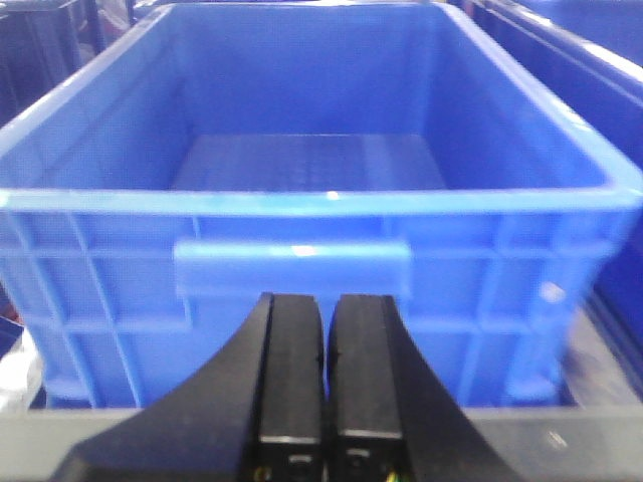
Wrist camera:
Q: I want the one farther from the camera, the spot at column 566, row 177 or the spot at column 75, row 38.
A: spot at column 75, row 38
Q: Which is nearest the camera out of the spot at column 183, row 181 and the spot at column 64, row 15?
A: spot at column 183, row 181
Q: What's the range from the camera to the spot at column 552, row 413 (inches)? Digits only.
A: 12.0
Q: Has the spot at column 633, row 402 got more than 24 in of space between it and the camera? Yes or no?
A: no
